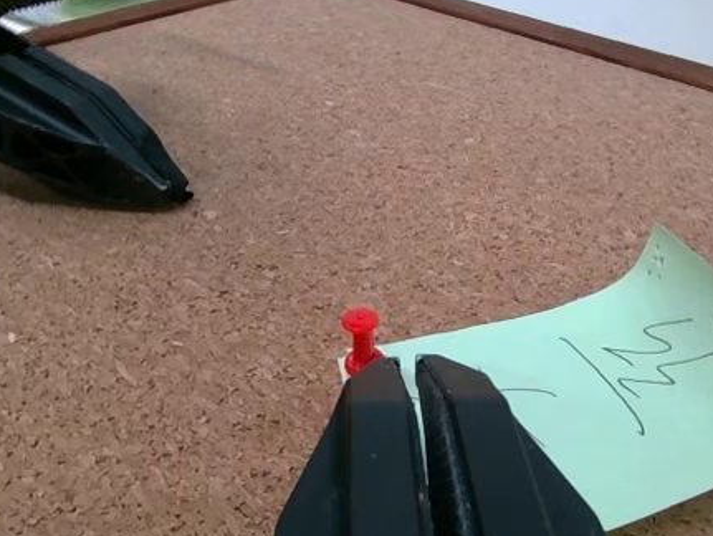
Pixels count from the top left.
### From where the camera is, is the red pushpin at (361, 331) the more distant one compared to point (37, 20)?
No

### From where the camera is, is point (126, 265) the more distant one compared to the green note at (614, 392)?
Yes

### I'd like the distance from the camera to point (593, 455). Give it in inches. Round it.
4

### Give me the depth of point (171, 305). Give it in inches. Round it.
6

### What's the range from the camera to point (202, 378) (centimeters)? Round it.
13

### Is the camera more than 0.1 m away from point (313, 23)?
Yes

